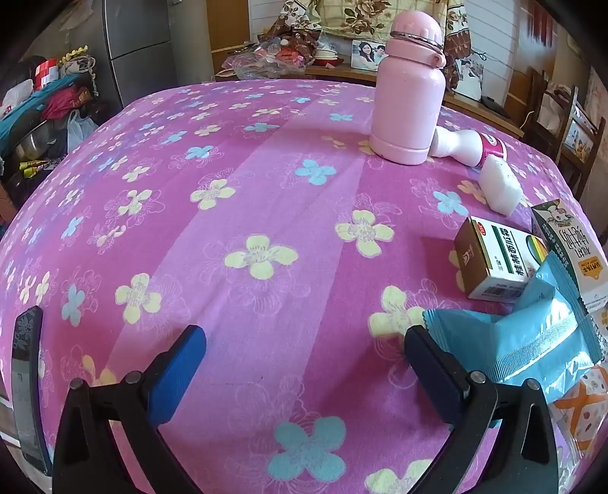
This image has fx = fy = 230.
(1) What's the depth to point [354, 103]? (in mm)
Solution: roughly 347 mm
(2) Tell me how far into the scene point [494, 187] sits, measured from the camera. (in mm)
Solution: roughly 163 mm
(3) Which is the closer of the two, point [135, 328] or point [415, 166]?
Solution: point [135, 328]
(4) what depth is point [308, 245] at
(in mm)
Solution: roughly 148 mm
(5) Need to know if point [418, 282] is further from the camera than point [399, 210]. (Y/N)
Solution: N
